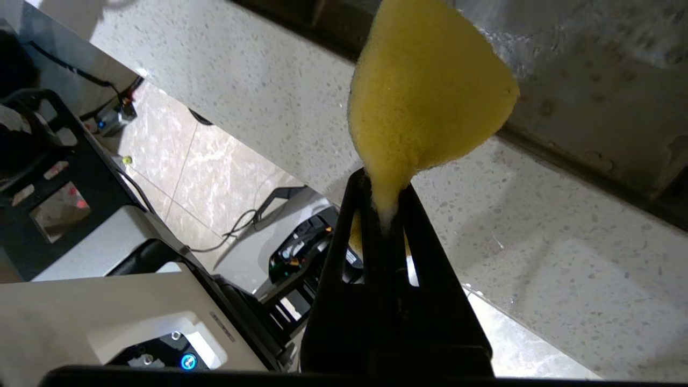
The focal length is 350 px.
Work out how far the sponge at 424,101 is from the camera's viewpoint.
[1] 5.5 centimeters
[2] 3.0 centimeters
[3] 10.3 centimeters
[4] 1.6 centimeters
[3] 10.3 centimeters
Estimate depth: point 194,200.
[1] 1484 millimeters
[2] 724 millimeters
[1] 1484 millimeters
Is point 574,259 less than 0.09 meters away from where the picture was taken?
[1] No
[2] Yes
[1] No
